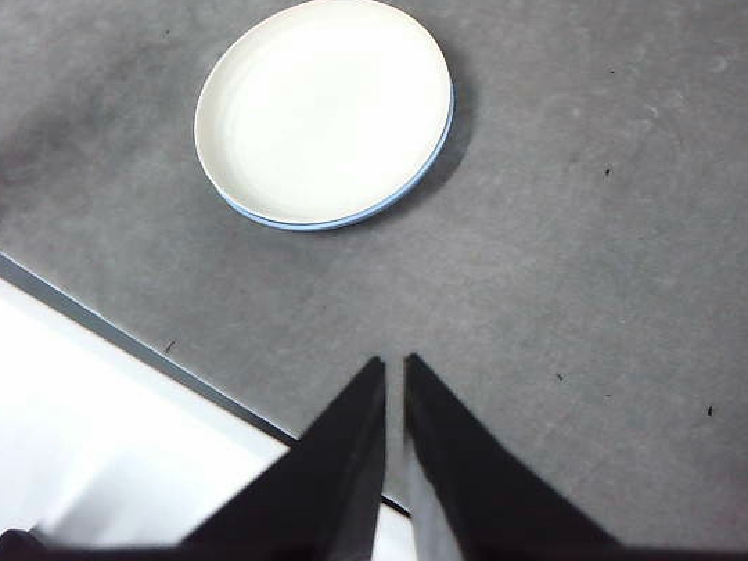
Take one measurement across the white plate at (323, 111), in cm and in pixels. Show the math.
Actual size ≈ 19.9 cm
Opposite edges: (206, 173), (440, 55)
Size in the image = √((440 − 206)² + (173 − 55)²) = 262 px
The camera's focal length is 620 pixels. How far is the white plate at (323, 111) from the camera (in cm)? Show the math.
Distance from the camera = focal length × actual size ÷ size in the image = 620 × 19.9 ÷ 262 = 47.1 cm
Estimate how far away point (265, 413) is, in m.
0.407
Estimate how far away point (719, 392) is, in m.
0.354
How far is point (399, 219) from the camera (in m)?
0.453
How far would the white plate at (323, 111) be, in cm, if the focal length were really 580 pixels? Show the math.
Distance from the camera = focal length × actual size ÷ size in the image = 580 × 19.9 ÷ 262 = 44.1 cm
